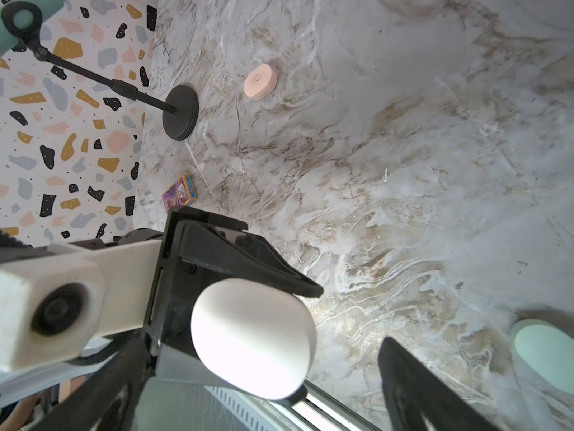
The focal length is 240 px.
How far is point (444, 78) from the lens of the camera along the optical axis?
0.999ft

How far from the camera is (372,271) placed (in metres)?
0.34

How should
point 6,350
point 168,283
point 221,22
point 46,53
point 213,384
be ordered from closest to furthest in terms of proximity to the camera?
point 6,350
point 213,384
point 168,283
point 46,53
point 221,22

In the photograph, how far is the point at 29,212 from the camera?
499mm

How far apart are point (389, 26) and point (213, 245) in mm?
366

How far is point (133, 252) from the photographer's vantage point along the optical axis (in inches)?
5.16

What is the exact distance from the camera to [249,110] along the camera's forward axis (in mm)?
443

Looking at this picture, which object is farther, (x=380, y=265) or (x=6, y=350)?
(x=380, y=265)

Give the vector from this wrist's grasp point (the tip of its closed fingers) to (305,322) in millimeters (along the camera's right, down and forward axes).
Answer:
(18, -7, 10)

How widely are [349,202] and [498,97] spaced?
0.610 ft

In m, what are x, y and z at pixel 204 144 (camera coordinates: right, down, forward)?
(-0.179, -0.142, 0.500)

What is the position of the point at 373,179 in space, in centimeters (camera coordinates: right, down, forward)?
(11.5, -4.6, 34.0)

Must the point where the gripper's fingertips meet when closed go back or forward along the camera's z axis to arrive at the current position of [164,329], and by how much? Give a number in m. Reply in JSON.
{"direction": "forward", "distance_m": 0.039}

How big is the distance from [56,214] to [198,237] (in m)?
0.67

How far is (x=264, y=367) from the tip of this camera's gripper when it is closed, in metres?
0.01

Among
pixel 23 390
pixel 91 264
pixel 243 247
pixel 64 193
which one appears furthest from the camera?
pixel 64 193

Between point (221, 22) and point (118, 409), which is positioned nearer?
point (118, 409)

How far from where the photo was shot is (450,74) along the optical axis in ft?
0.99

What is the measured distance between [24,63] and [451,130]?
78.6 cm

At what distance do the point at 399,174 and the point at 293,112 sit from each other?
18.7 centimetres

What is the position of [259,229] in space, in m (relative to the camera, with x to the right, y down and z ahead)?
(-0.051, 0.024, 0.429)

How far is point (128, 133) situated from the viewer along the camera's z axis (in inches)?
25.48

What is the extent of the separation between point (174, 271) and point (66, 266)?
0.06 m

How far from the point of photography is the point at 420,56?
316mm

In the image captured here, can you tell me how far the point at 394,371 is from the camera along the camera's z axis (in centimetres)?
8.8

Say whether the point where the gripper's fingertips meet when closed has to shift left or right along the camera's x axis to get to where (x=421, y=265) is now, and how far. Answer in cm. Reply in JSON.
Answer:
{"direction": "right", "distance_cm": 17.3}

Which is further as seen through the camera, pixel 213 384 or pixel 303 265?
pixel 303 265
